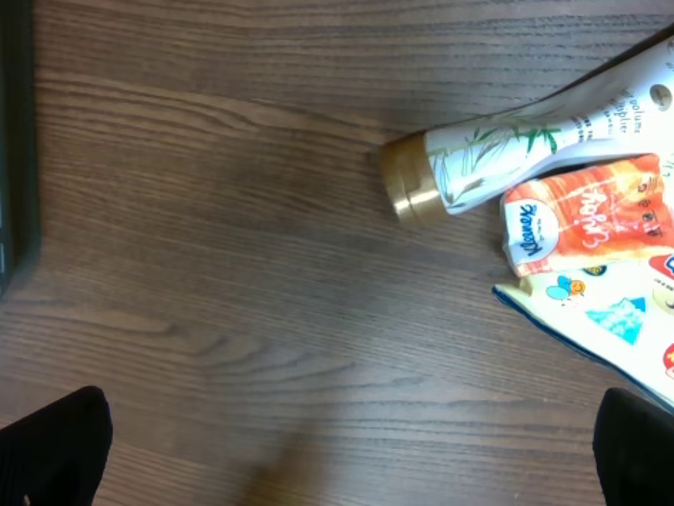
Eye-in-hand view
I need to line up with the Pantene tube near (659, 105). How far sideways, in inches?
right: 5.5
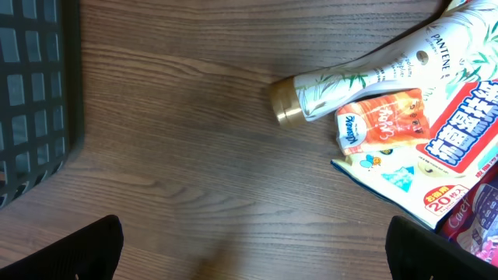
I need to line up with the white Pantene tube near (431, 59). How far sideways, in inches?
right: 5.7
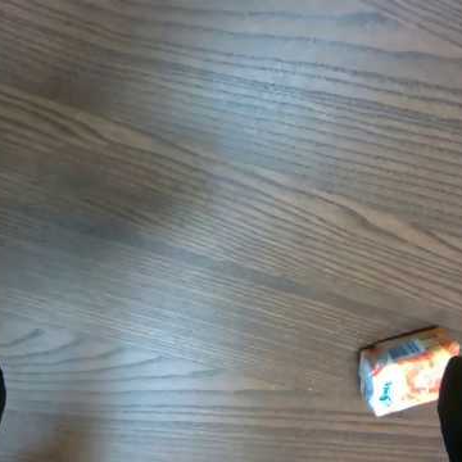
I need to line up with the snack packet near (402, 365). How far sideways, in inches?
right: 5.8
